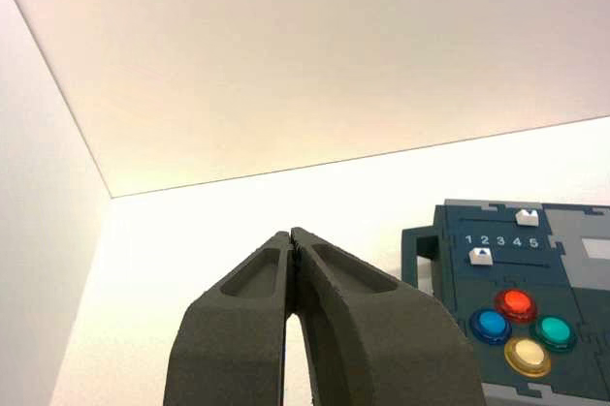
Prompt: I'm about to grab the red button @ (516, 306). How wide is it? A rough figure will do.
Response: Around 0.03 meters

Prompt: Can you tell how far the blue button @ (491, 327) is from the camera? A rough figure will do.
Response: Around 0.35 meters

